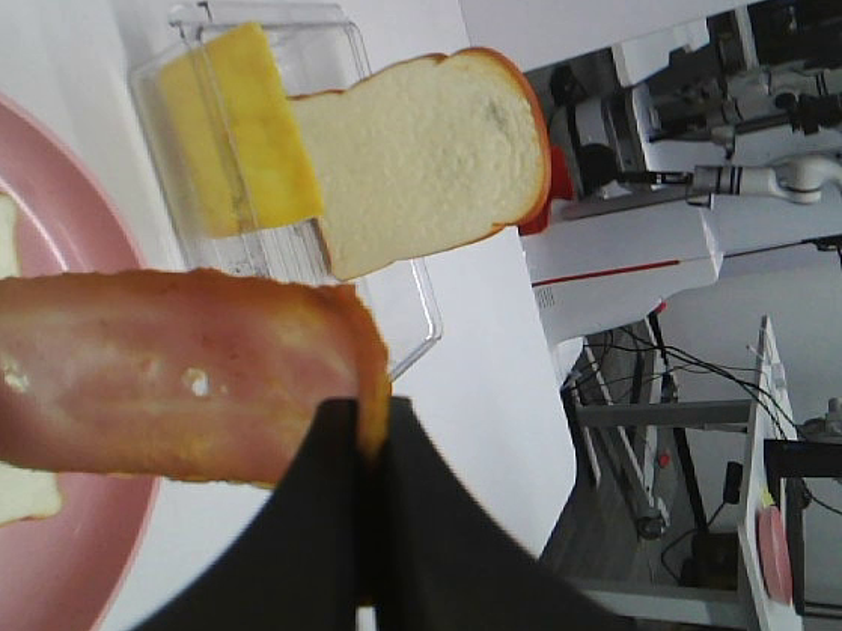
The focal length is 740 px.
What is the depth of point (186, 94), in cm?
31.7
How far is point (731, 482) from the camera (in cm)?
179.7
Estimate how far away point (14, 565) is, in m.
0.250
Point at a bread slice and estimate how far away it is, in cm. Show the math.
Location: (428, 155)
Endpoints: (397, 63), (453, 248)
Span in the image = sqrt((453 - 397)^2 + (248 - 63)^2) = 193 px
Actual span: about 10.0 cm
Depth = focal length * actual span / span in the image = 740 * 10.0 / 193 = 38.3 cm
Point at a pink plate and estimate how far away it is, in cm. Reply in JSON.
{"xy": [23, 585], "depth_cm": 24.8}
